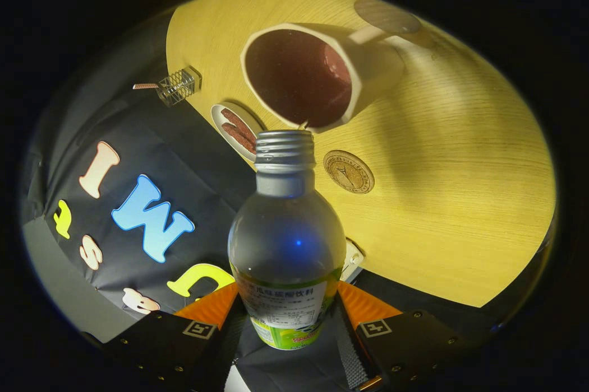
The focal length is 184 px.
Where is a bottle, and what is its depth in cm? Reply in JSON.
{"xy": [287, 247], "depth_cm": 7.5}
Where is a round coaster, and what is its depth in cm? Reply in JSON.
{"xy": [349, 172], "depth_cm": 29.5}
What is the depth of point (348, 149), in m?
0.255
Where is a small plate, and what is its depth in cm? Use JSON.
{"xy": [233, 131], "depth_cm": 39.0}
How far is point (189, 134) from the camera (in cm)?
61.8
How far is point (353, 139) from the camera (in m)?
0.233
